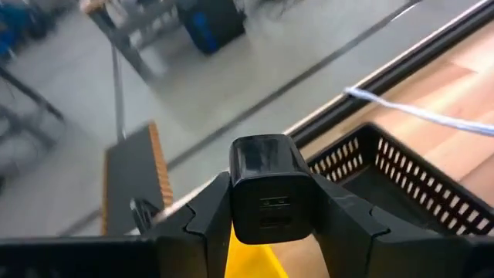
* **the black slotted basket at (367, 162) depth (from camera) (centimetres):** 27.6
* **greater camera distance (the small black charger block at (273, 190), the yellow bin at (252, 262)):** yellow bin
* **Distance (the black slotted basket at (367, 162), the yellow bin at (252, 262)) (centimetres):** 16.4
* **approx. length of the small black charger block at (273, 190) (centimetres):** 4.5
* **the small black charger block at (273, 190) est. width (centimetres):** 3.0
